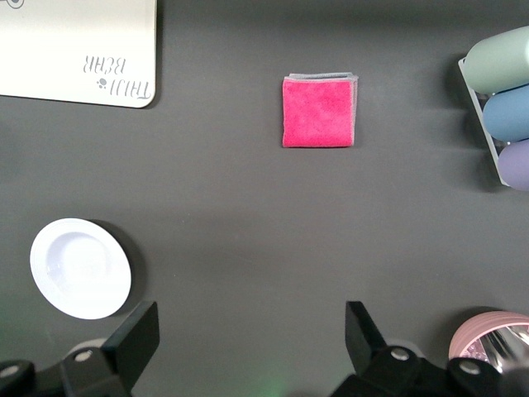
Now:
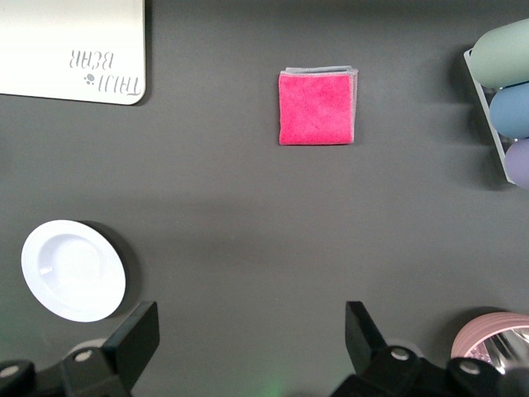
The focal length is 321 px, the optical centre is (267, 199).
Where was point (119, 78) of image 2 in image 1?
[130, 82]
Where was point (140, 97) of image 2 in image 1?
[150, 100]
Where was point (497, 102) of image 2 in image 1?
[490, 107]
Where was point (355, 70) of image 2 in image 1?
[356, 77]
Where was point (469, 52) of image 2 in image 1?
[462, 60]
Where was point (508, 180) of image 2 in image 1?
[502, 183]
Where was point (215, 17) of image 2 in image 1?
[223, 26]
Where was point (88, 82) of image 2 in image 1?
[101, 86]
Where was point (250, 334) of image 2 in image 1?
[251, 333]
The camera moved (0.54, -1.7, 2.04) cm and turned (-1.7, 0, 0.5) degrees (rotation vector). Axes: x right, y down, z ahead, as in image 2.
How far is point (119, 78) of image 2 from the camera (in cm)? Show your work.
Same point in image 1: (130, 82)
Lens distortion: small
Without the rotation = (130, 82) rotated by (1.7, 0, -0.5) degrees = (127, 72)
Parallax in x = 127 - 119 = 8 px, too small to triangulate
Depth by eye ~ 55.4 cm
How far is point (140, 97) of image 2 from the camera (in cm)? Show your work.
Same point in image 1: (150, 100)
Lens distortion: small
Without the rotation = (150, 100) rotated by (1.7, 0, -0.5) degrees = (148, 91)
Parallax in x = 148 - 140 = 8 px, too small to triangulate
Depth by eye ~ 55.7 cm
